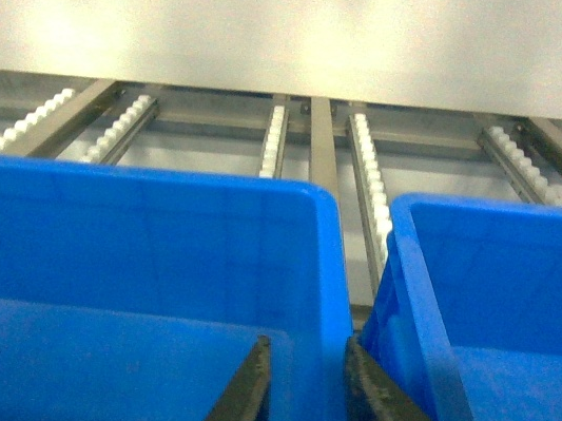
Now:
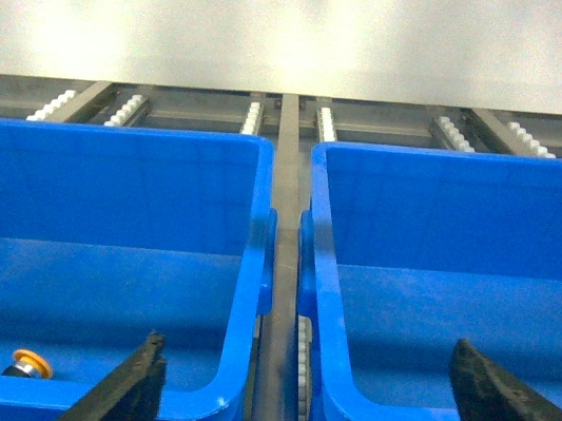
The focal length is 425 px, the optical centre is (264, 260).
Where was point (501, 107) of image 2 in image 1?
[561, 116]
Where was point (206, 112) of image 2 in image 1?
[222, 116]
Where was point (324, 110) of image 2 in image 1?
[358, 117]
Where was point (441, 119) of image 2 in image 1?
[493, 130]
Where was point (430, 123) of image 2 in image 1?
[479, 134]
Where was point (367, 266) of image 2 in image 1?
hidden
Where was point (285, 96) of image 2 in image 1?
[314, 100]
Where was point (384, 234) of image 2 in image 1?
[470, 310]
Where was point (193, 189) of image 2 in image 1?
[218, 249]
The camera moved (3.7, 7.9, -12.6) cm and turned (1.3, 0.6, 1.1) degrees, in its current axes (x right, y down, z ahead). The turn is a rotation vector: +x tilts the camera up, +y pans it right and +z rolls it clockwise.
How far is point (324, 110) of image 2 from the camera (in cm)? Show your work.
Same point in image 1: (358, 117)
Lens distortion: small
With the camera's turn undone = (358, 117) rotated by (-1.3, -0.6, -1.1) degrees = (350, 126)
Parallax in x = 350 - 324 = 26 px
Pixels from centre = 350 - 264 = 86 px
Depth = (focal length · move right - pixels from centre · move ahead) / parallax = (425 · 3.7 - 86 · (-12.6)) / 26 = (1572.5 - (-1083.6)) / 26 = 2656.1 / 26 = 102.2 cm
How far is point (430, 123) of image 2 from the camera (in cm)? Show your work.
Same point in image 1: (479, 134)
Lens distortion: small
With the camera's turn undone = (479, 134) rotated by (-1.3, -0.6, -1.1) degrees = (470, 141)
Parallax in x = 470 - 430 = 40 px
Pixels from centre = 470 - 264 = 206 px
Depth = (focal length · move right - pixels from centre · move ahead) / parallax = (425 · 3.7 - 206 · (-12.6)) / 40 = (1572.5 - (-2595.6)) / 40 = 4168.1 / 40 = 104.2 cm
